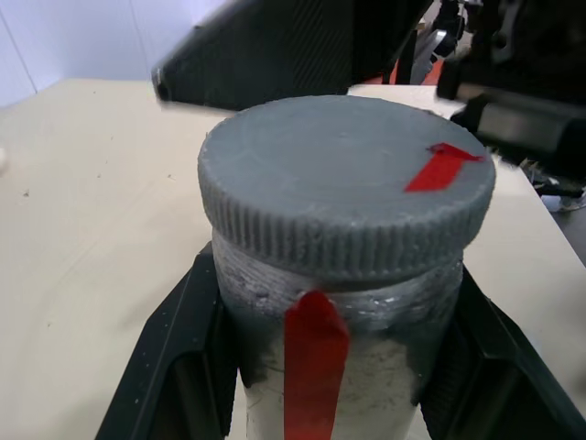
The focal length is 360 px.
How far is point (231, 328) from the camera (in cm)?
6.8
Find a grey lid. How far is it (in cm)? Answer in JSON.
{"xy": [306, 176], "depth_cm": 5.5}
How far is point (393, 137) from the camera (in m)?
0.065
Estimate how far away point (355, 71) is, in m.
0.094
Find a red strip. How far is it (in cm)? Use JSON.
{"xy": [312, 405], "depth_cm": 6.3}
